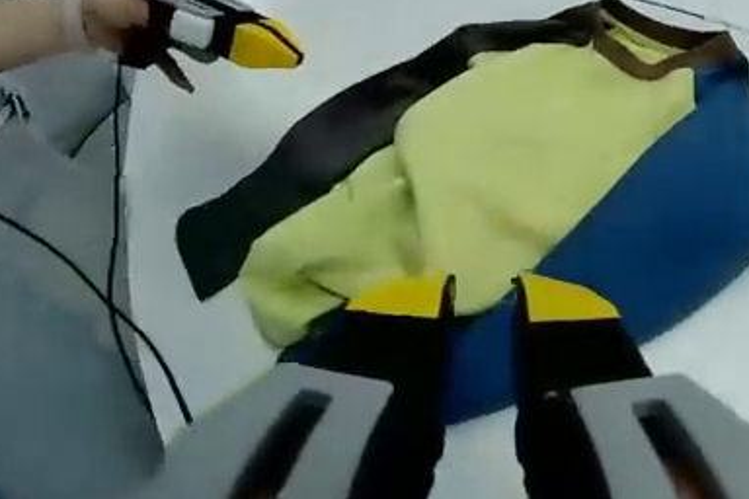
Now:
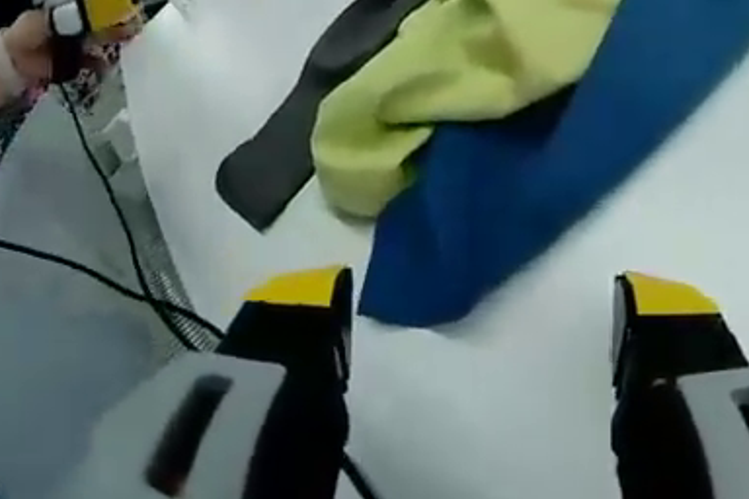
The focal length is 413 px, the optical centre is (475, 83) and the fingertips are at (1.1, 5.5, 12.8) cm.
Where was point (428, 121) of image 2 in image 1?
[340, 294]
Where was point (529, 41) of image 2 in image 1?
[445, 267]
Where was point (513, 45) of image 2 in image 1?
[427, 268]
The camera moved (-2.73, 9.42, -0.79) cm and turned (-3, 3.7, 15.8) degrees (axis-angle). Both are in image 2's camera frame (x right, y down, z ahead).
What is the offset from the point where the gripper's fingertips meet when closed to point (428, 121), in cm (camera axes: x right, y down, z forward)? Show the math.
Same point in image 1: (340, 294)
Lens distortion: too large to triangulate
Depth: about 19.1 cm
Right of the camera = (x - centre x) * depth / focal length = (428 - 475) * 19.1 / 413 = -2.2 cm
Down from the camera = (y - centre y) * depth / focal length = (121 - 83) * 19.1 / 413 = 1.8 cm
From the fingertips = (right, down, depth) - fingertips = (-2.2, 1.8, 19.1) - (1.1, 5.5, 12.8) = (-3.3, -3.7, 6.3) cm
Between the fingers? no
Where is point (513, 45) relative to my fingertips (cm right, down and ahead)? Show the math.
Same point in image 1: (427, 268)
Lens distortion: small
Without the rotation = (427, 268) rotated by (3, -3.7, -15.8) degrees = (450, 253)
Shift in y = 253 - 45 = 208 px
Pixels from centre = 253 - 83 = 170 px
Depth = (focal length * move down - pixels from centre * move ahead) / shift = (413 * 9.42 - 170 * (-0.79)) / 208 = (3890.46 - (-134.3)) / 208 = 4024.76 / 208 = 19.3 cm
Right of the camera = (x - centre x) * depth / focal length = (513 - 475) * 19.3 / 413 = 1.8 cm
Down from the camera = (y - centre y) * depth / focal length = (45 - 83) * 19.3 / 413 = -1.8 cm
From the fingertips = (right, down, depth) - fingertips = (1.8, -1.8, 19.3) - (1.1, 5.5, 12.8) = (0.7, -7.3, 6.5) cm
Between the fingers? no
